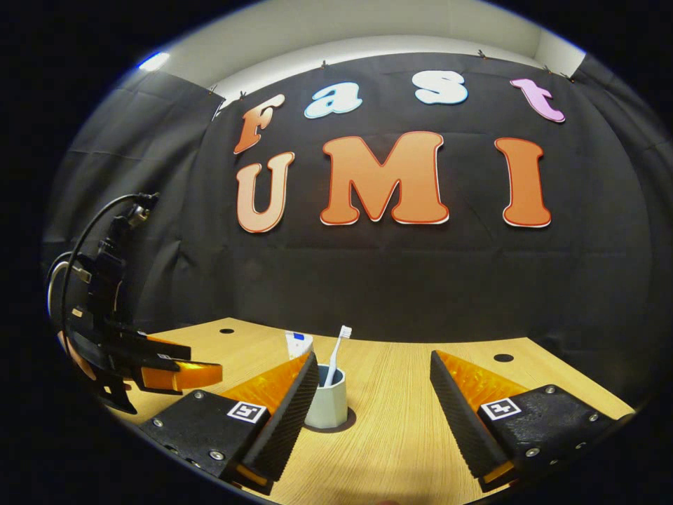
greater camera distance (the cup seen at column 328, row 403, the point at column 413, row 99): The point at column 413, row 99.
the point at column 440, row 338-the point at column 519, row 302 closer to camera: The point at column 519, row 302.
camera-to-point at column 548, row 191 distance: 36.7 cm.
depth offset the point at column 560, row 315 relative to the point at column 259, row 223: -38.5 cm.
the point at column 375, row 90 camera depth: 57.7 cm.
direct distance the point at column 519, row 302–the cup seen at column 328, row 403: 53.1 cm.
